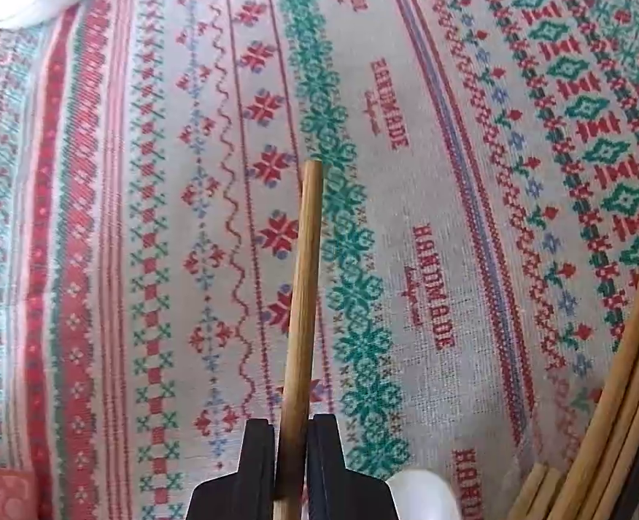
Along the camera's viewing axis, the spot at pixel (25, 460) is 20.0 cm out.
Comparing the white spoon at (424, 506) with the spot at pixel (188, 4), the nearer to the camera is the white spoon at (424, 506).
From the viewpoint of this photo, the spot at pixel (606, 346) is 13.8 cm away.
